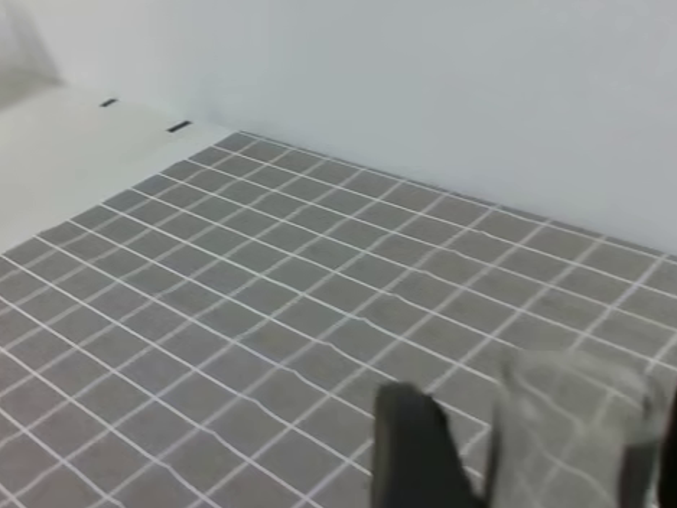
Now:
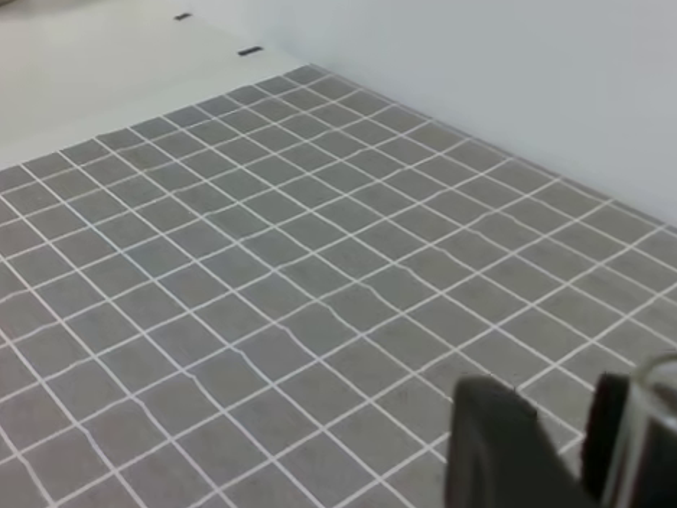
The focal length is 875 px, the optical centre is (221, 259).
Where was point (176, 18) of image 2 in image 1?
[102, 105]
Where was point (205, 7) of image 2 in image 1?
[128, 90]
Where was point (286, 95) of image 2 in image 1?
[220, 165]
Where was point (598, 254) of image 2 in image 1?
[542, 274]
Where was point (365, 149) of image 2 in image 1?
[305, 206]
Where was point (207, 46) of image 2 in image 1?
[136, 129]
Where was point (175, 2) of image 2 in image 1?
[98, 89]
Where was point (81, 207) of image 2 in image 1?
[31, 307]
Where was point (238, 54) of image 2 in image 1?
[168, 131]
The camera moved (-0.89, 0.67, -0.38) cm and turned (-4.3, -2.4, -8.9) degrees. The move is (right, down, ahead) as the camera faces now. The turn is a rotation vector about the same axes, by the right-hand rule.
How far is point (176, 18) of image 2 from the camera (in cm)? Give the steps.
In image 1: (102, 105)
Lens distortion: small
Corrected for the turn = (102, 105) rotated by (4.3, 2.4, 8.9) degrees = (168, 23)
Shift in x = 168 − 176 = -8 px, too small to triangulate
Depth ≈ 114.0 cm
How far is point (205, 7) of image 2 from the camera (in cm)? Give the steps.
In image 1: (128, 90)
Lens distortion: small
Corrected for the turn = (128, 90) rotated by (4.3, 2.4, 8.9) degrees = (196, 12)
Shift in x = 196 − 205 = -9 px, too small to triangulate
Depth ≈ 112.6 cm
